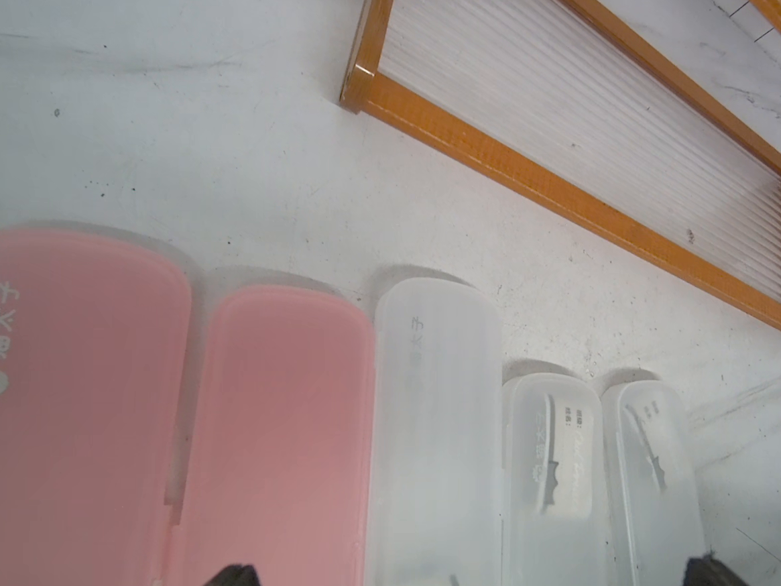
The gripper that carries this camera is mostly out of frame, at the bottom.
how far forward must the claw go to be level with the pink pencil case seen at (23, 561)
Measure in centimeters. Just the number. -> 4.0
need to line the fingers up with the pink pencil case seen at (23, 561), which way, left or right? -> left
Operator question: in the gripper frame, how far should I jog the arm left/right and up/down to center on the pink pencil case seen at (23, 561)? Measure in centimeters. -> left: 14.7; down: 4.9
